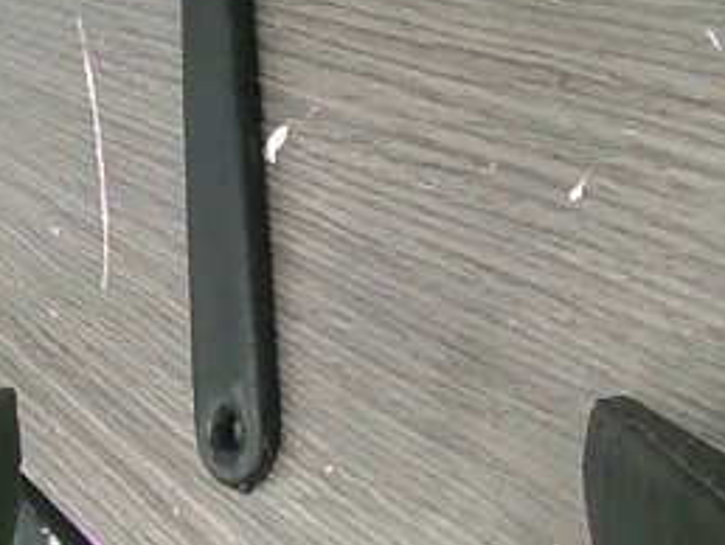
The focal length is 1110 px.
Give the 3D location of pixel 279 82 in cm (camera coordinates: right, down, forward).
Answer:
(-1.9, -4.2, 24.7)

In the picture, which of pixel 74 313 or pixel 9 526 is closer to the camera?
pixel 9 526

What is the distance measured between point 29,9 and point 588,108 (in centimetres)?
20.2

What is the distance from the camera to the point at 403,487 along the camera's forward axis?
0.213 meters

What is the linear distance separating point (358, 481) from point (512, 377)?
1.70 inches

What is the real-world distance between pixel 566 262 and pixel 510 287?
0.041ft

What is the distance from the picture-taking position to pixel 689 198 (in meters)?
0.177

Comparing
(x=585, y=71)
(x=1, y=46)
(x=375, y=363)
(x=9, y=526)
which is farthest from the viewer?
(x=1, y=46)

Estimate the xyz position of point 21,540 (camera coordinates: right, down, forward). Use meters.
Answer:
(-0.097, 0.077, 0.309)

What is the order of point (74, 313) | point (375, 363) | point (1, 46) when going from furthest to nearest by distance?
1. point (1, 46)
2. point (74, 313)
3. point (375, 363)

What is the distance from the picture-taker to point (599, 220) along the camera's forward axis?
0.188 meters

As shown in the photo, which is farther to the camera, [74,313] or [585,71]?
[74,313]

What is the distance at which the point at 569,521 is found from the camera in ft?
0.614

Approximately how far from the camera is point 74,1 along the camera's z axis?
0.311 metres

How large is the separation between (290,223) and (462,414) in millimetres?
62

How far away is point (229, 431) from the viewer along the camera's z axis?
0.808ft

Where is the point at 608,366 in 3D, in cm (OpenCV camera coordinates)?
(4.0, 1.6, 18.4)

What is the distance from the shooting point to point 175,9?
0.906 feet

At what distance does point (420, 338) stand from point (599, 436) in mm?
72

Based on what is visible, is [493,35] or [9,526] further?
[493,35]

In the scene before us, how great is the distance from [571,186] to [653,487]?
0.081 m

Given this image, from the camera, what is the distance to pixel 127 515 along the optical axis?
0.275 metres

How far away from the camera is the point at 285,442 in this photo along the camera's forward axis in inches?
9.33
